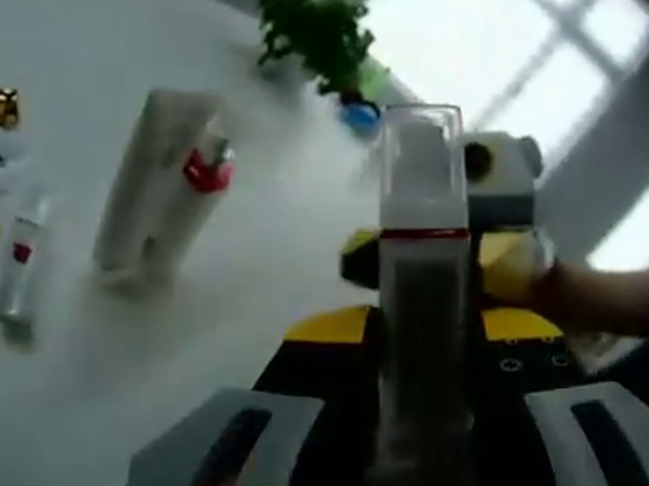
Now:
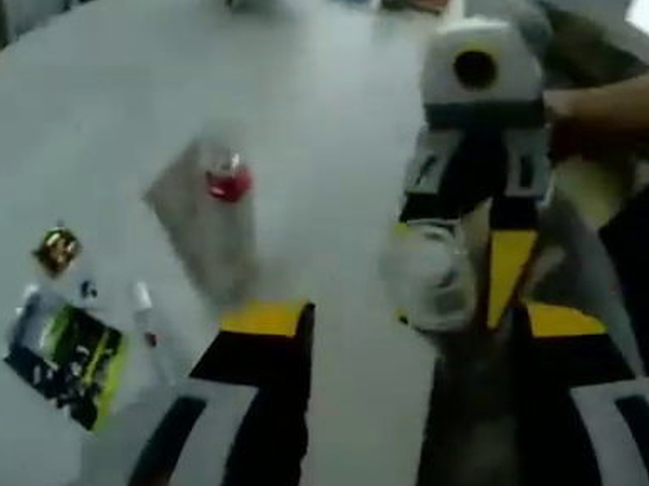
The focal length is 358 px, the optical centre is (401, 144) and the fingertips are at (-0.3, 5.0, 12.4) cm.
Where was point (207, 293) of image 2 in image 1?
[105, 266]
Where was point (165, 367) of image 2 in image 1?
[17, 287]
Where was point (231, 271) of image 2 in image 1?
[142, 264]
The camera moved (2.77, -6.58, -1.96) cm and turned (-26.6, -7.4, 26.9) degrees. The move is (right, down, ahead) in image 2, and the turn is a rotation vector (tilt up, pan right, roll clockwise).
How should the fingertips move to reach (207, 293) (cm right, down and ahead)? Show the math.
Same point in image 1: (105, 266)
Lens distortion: too large to triangulate
Estimated depth ≈ 26.8 cm
Right of the camera ≈ -17.5 cm
Down from the camera ≈ 13.4 cm
Offset = (right, down, depth) - fingertips = (-17.5, 13.4, 26.8) - (-0.3, 5.0, 12.4) = (-17.2, 8.4, 14.4) cm
Between the fingers? no
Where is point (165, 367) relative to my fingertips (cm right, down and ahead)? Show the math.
Same point in image 1: (17, 287)
Lens distortion: too large to triangulate
Estimated depth ≈ 21.4 cm
Right of the camera ≈ -20.5 cm
Down from the camera ≈ 19.3 cm
Offset = (right, down, depth) - fingertips = (-20.5, 19.3, 21.4) - (-0.3, 5.0, 12.4) = (-20.2, 14.3, 9.0) cm
Between the fingers? no
